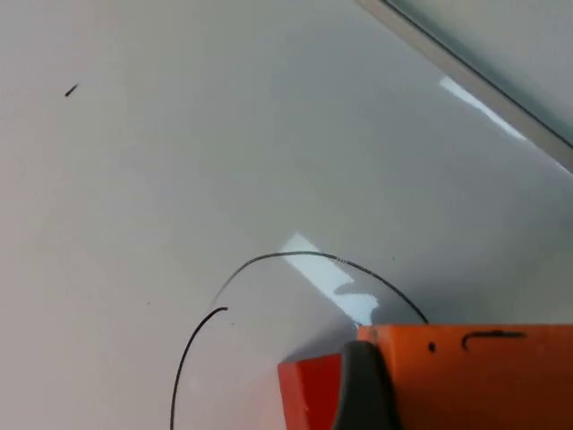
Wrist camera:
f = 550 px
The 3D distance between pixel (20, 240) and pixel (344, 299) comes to 14.7 centimetres.
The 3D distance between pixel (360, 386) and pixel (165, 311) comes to 16.5 centimetres.
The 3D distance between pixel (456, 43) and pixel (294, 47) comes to 9.6 centimetres.
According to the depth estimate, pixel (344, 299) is 25.6 centimetres from the camera.
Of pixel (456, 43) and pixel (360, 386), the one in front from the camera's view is pixel (360, 386).
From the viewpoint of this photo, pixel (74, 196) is 25.3 centimetres away.
